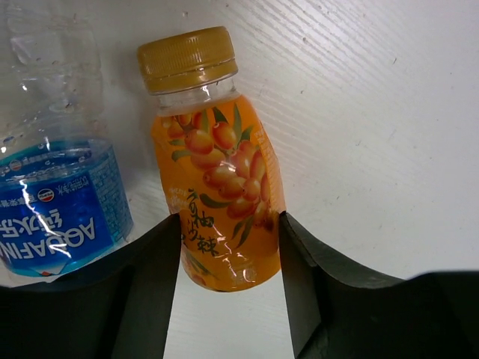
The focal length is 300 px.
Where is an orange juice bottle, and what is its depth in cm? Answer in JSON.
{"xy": [220, 176], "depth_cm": 12.3}
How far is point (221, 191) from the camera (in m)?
0.124
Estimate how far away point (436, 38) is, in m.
0.175
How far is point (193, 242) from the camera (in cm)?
13.3
